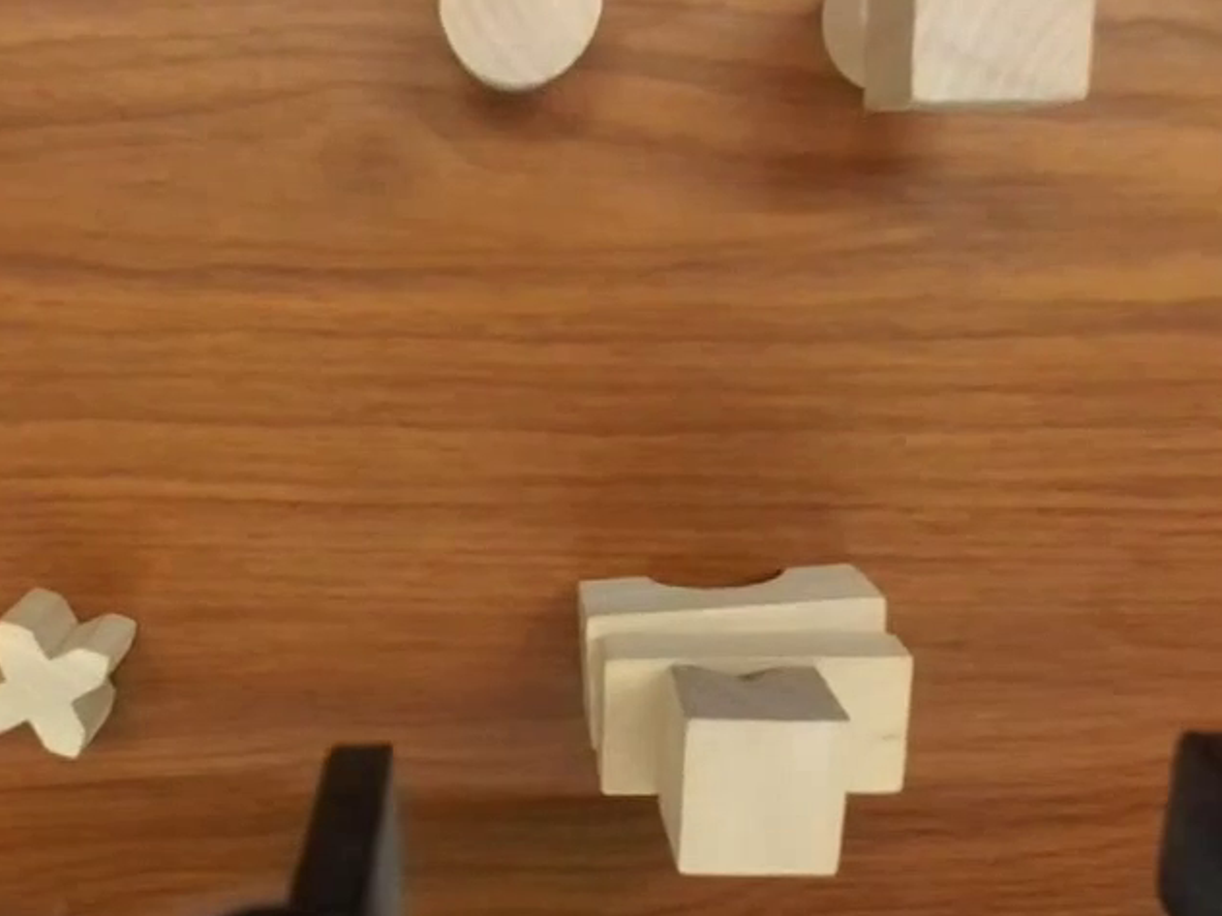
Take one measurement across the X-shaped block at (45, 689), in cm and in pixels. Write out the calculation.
True size ≈ 2.9 cm
Edges: (31, 733), (71, 610)
Size in pixels = √((71 - 31)² + (733 - 610)²) = 129 px
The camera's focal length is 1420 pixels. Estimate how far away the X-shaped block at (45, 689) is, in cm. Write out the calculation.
Distance from the camera = focal length · true size / size in pixels = 1420 · 2.9 / 129 = 31.9 cm
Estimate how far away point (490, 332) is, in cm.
30.3
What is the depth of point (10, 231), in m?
0.295
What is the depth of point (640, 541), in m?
0.319
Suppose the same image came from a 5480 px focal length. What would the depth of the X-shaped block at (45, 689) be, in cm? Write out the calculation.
Distance from the camera = focal length · true size / size in pixels = 5480 · 2.9 / 129 = 123.2 cm
